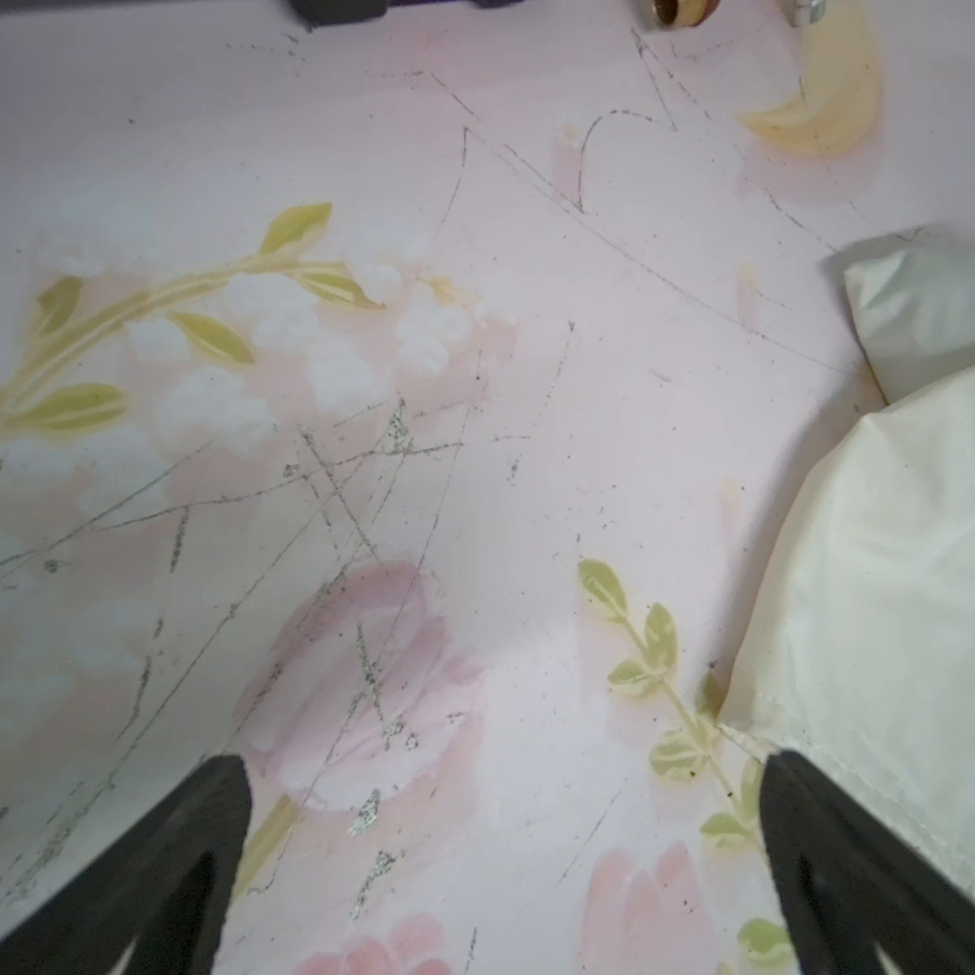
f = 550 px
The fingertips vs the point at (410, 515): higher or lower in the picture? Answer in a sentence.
In the picture, the fingertips appear lower than the point at (410, 515).
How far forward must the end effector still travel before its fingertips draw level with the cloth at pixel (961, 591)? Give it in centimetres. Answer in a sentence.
The approach-axis offset between the TCP and the cloth at pixel (961, 591) is 15.4 cm.
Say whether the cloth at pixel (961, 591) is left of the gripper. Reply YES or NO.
NO
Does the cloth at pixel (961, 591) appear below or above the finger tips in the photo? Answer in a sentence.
The cloth at pixel (961, 591) appears above the finger tips in the photo.
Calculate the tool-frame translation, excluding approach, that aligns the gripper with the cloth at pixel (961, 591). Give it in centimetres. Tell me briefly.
Move 22.6 cm right and 8.2 cm down.
